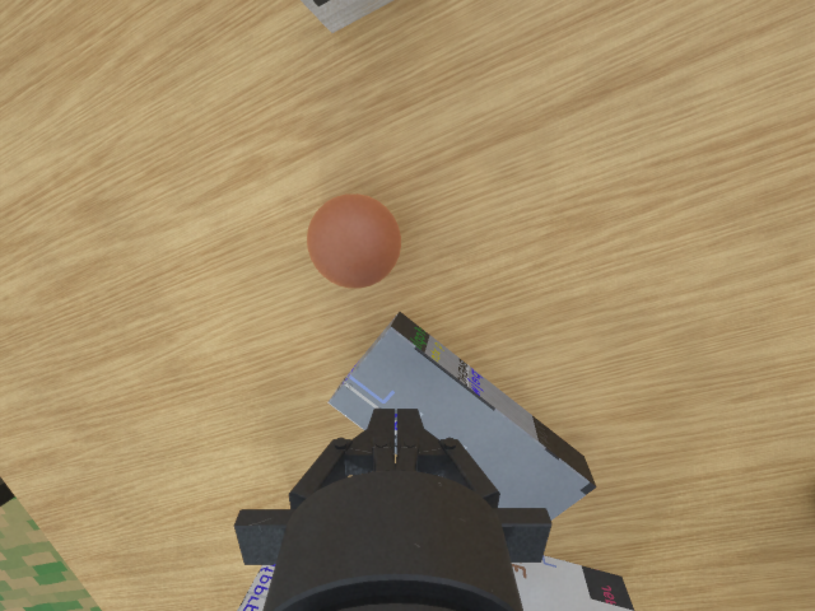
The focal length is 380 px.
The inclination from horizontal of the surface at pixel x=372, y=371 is 0 degrees.
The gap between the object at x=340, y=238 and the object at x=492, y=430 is 0.9 in.
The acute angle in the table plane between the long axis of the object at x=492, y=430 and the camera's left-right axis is 37 degrees.
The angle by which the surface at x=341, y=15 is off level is 90 degrees.
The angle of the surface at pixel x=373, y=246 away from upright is 51 degrees.
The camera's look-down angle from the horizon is 70 degrees.
